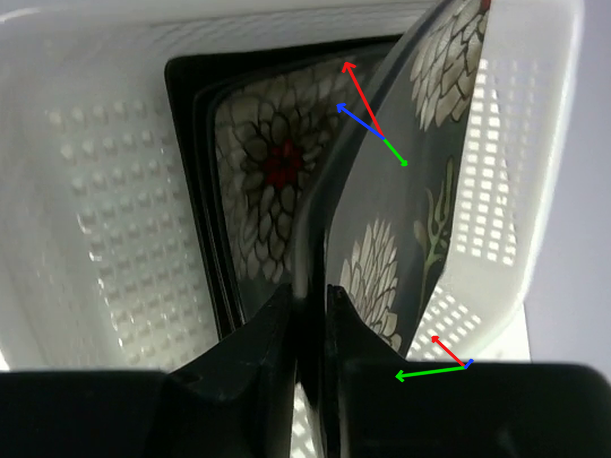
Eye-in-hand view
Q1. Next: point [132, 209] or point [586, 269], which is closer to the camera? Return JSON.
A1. {"estimate": "point [132, 209]"}

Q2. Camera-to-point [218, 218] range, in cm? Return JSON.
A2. {"estimate_cm": 21.4}

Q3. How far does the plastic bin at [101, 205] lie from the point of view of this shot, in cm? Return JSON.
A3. {"estimate_cm": 22.8}

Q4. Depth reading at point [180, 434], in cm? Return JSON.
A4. {"estimate_cm": 4.2}

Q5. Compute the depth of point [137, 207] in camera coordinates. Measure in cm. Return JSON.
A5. {"estimate_cm": 24.0}

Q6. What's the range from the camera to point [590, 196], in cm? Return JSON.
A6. {"estimate_cm": 43.9}

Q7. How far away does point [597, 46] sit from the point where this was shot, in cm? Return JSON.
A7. {"estimate_cm": 33.7}

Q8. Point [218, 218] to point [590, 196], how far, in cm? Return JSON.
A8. {"estimate_cm": 40.4}

